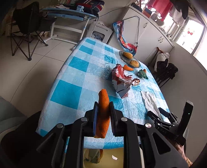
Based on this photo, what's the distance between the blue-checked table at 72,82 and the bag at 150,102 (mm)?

276 millimetres

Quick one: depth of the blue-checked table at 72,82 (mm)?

172 millimetres

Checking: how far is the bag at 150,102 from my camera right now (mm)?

263 millimetres

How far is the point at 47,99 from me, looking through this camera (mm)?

121 millimetres

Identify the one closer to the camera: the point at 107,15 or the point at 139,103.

the point at 139,103

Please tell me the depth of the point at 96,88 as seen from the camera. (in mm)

194 millimetres

